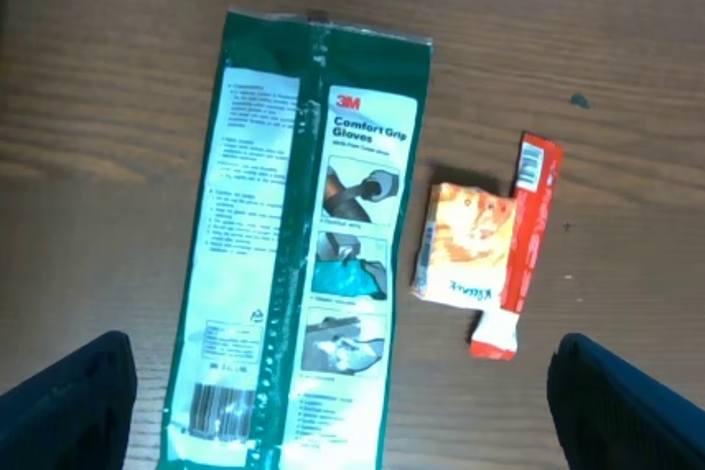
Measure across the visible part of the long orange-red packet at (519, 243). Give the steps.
Real size ~ 15.6 cm
Endpoints: (490, 359), (545, 140)
Size in pixels = sqrt((545 - 490)**2 + (359 - 140)**2) = 226 px
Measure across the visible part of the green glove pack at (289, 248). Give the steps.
Real size ~ 12.8 cm
Endpoints: (193, 237), (395, 262)
Size in pixels = sqrt((395 - 193)**2 + (262 - 237)**2) = 204 px
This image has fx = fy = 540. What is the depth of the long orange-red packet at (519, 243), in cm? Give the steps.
Distance = focal length * real size / size in pixels = 540 * 15.6 / 226 = 37.3 cm
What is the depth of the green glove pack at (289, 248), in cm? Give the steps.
Distance = focal length * real size / size in pixels = 540 * 12.8 / 204 = 33.9 cm
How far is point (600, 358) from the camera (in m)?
0.08
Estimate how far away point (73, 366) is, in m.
0.08
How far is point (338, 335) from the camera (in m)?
0.33
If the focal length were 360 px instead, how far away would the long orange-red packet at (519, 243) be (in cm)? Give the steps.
Distance = focal length * real size / size in pixels = 360 * 15.6 / 226 = 24.8 cm
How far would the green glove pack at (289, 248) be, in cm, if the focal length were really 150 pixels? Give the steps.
Distance = focal length * real size / size in pixels = 150 * 12.8 / 204 = 9.4 cm
